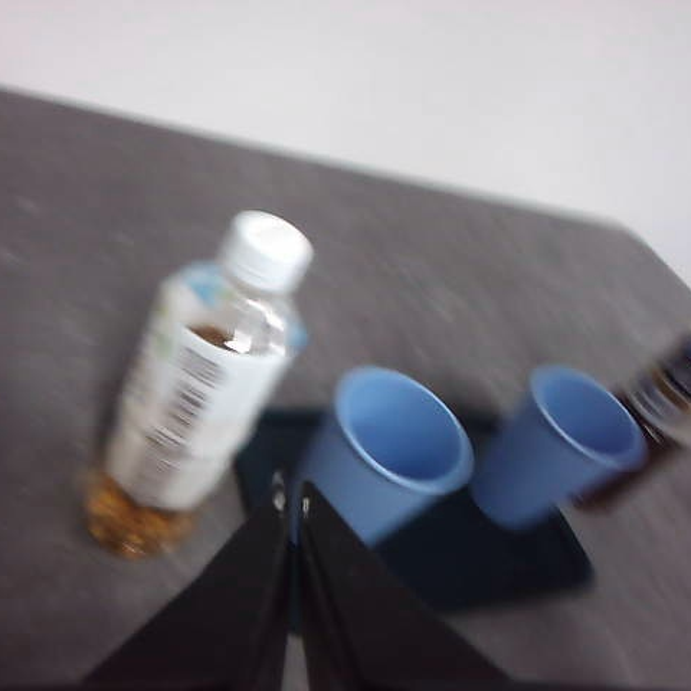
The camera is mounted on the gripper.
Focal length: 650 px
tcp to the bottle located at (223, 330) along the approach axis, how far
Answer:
14.5 cm along the approach axis.
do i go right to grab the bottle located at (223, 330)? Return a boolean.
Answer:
false
